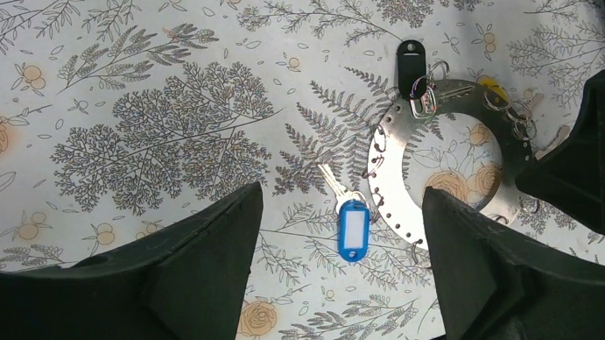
Prompt: If the picture loses rows of pixels from its bottom, does the black-tagged key seen at (410,60) outlast the blue-tagged key seen at (353,230)?
Response: Yes.

Prompt: To get farther from the black-tagged key seen at (410,60), which way should the gripper slide sideways in the camera's view, left or right?
Response: Left.

Prompt: Which side should I shove the black-tagged key seen at (410,60) from, right or left, so it slides out of the frame across the closer side edge?
Response: Left.

Prompt: Suppose the image is a map with north at the top. Is the blue-tagged key seen at (353,230) north of the black-tagged key seen at (410,60)?
Response: No.

